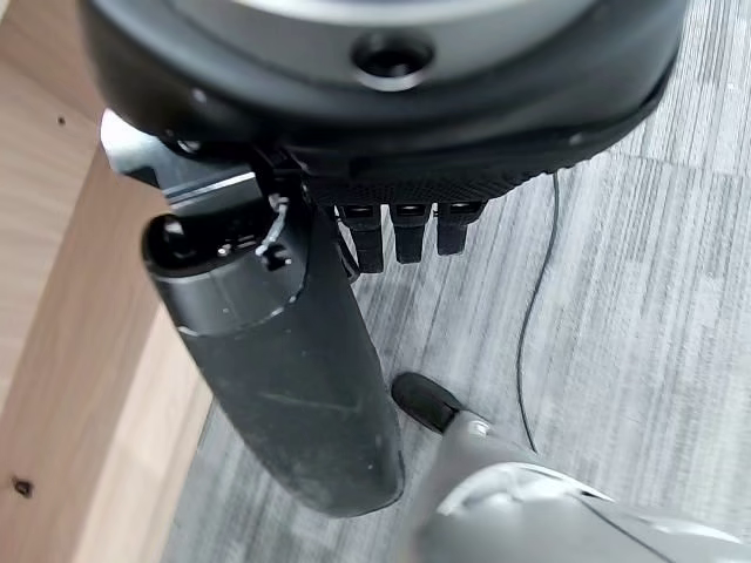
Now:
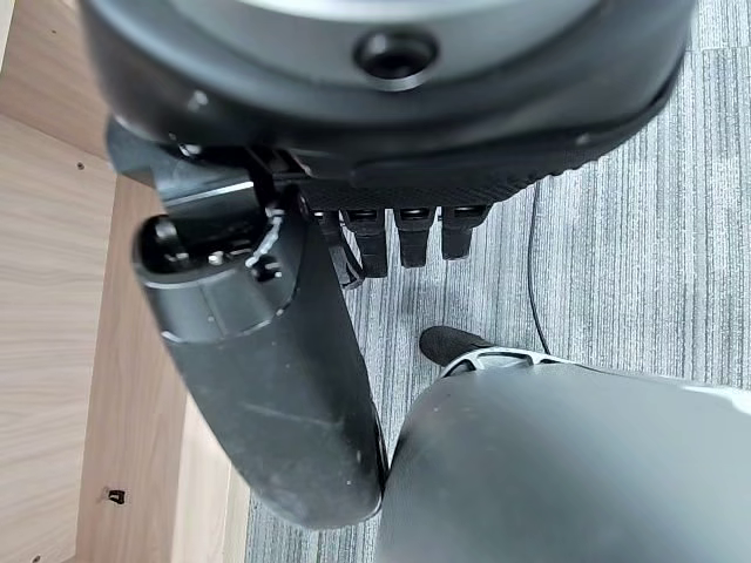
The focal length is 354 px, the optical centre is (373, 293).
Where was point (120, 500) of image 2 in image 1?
[27, 493]
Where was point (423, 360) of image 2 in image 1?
[387, 406]
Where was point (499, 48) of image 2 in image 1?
on the gripper
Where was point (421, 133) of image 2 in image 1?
on the gripper
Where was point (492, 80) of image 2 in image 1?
on the gripper
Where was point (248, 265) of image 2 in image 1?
moved
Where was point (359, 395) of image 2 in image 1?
on the gripper
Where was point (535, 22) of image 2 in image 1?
on the gripper
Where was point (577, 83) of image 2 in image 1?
on the gripper
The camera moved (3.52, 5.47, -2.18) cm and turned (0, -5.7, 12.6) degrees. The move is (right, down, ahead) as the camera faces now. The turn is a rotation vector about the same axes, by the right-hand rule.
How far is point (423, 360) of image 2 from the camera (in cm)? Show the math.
Match in image 1: (387, 406)
Lens distortion: small
Corrected for the turn = (387, 406) rotated by (0, 5.7, -12.6) degrees = (447, 398)
Parallax in y = 398 - 360 = 38 px
Pixels from centre = 398 - 293 = 105 px
Depth = (focal length * move down - pixels from centre * move ahead) / parallax = (354 * 5.47 - 105 * (-2.18)) / 38 = (1936.38 - (-228.9)) / 38 = 2165.28 / 38 = 57.0 cm
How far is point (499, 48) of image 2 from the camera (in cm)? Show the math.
Match in image 1: it moves with the camera, so can't triangulate
Depth by eye: about 4.0 cm
